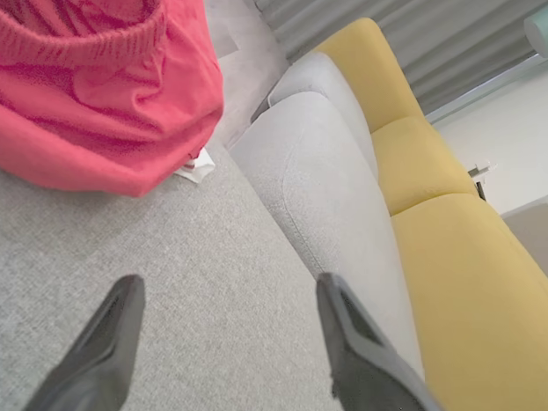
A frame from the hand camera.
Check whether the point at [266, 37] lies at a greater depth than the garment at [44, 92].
Yes.
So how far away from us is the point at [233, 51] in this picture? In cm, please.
220.7 cm.
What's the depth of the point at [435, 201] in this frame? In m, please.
1.694 m.
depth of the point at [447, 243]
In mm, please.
1408 mm.
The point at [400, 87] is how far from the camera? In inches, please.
111.4 in.
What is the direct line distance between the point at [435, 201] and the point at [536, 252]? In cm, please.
39.2 cm.
